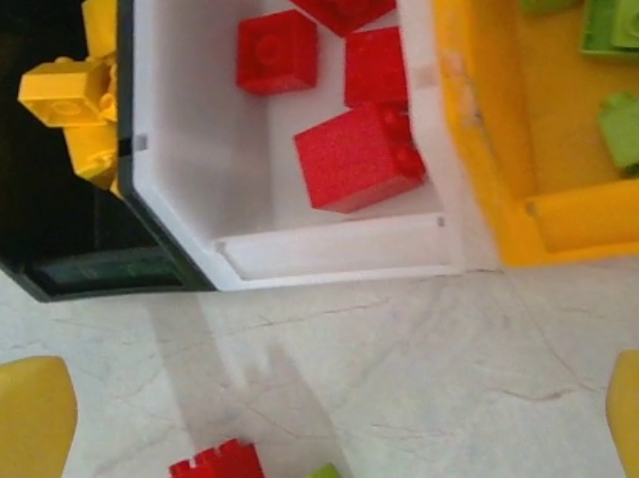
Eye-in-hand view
(1) Which vertical edge of the picture, right or left, is nearest to the black bin at (8,158)?
Solution: left
(2) Would rotating the camera to the left push the white bin at (202,150) further from the centre of view?
Solution: no
